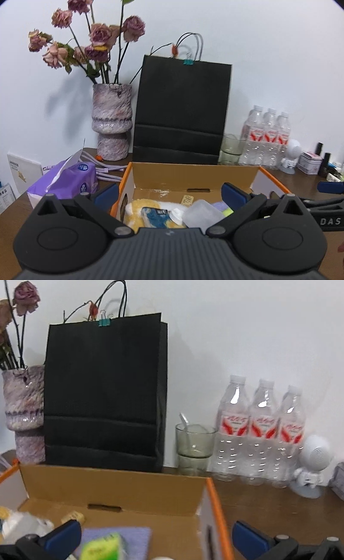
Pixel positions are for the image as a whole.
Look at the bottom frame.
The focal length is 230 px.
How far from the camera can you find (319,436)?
0.45 meters

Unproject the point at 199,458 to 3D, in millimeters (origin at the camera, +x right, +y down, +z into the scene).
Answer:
(58, 80, 476)

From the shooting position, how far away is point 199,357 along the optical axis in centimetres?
49.9

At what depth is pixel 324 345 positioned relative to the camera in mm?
443

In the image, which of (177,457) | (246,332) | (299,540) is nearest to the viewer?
(299,540)

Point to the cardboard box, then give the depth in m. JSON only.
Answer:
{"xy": [113, 488], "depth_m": 0.346}

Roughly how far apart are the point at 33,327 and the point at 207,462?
58.5 centimetres

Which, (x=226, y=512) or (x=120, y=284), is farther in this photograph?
(x=120, y=284)

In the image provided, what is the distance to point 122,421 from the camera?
0.43 metres

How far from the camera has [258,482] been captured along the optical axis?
48.8cm

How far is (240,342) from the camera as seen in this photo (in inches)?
18.82

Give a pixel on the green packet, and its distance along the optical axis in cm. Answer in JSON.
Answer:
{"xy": [100, 553], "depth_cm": 20.4}

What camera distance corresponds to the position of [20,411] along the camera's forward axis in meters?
0.45

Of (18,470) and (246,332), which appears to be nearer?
(18,470)

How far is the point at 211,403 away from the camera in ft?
1.70

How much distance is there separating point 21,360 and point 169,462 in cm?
42.4

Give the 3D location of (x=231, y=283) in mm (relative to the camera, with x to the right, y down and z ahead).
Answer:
(136, -316, 449)

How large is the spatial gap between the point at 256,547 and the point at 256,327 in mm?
481

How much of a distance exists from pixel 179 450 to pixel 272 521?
0.24 meters
